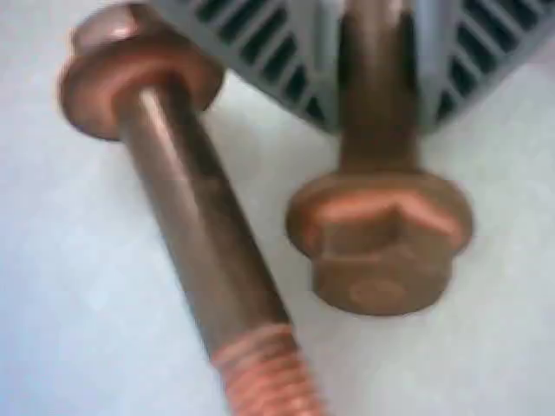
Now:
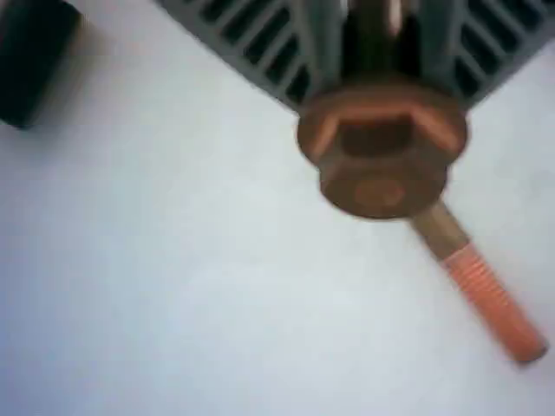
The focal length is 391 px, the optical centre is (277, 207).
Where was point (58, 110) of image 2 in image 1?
out of view
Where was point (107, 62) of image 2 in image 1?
out of view
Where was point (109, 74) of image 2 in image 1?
out of view
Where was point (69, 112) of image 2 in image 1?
out of view
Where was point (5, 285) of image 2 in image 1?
out of view
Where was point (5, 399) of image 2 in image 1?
out of view
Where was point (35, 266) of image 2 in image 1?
out of view
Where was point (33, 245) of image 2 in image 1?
out of view
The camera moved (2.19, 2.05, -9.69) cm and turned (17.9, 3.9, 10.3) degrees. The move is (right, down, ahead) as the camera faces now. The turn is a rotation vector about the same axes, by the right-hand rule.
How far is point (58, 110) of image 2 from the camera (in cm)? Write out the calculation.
In image 1: out of view, so can't triangulate
Estimated depth ≈ 21.6 cm
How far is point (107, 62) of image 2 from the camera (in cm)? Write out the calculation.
In image 1: out of view, so can't triangulate
Estimated depth ≈ 21.4 cm
